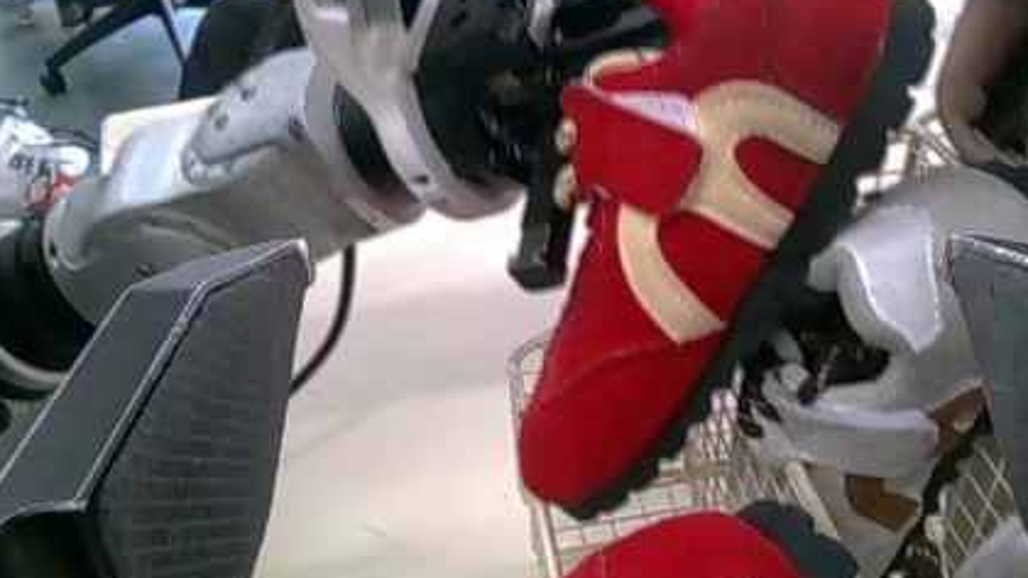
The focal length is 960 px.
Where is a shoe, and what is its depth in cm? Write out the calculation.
Position in the image: (723, 150)
Edge pixels: (572, 165), (799, 276)
Size in pixels = √((799 − 572)² + (276 − 165)²) = 253 px
True size ≈ 5.6 cm
Distance = focal length × true size / size in pixels = 960 × 5.6 / 253 = 21.2 cm
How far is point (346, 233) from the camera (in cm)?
29.1
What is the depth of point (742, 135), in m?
0.20
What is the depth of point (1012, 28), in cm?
25.4
